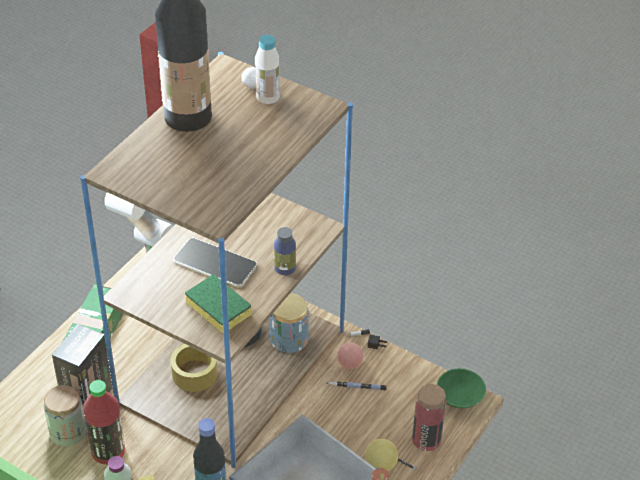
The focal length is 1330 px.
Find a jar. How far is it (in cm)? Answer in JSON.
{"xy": [64, 415], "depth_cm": 263.3}
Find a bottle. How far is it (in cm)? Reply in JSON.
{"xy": [285, 252], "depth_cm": 255.8}
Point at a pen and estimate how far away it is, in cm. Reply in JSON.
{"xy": [358, 385], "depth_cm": 281.5}
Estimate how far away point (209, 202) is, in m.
2.29
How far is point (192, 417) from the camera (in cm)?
274.5
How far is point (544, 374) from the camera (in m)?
3.95
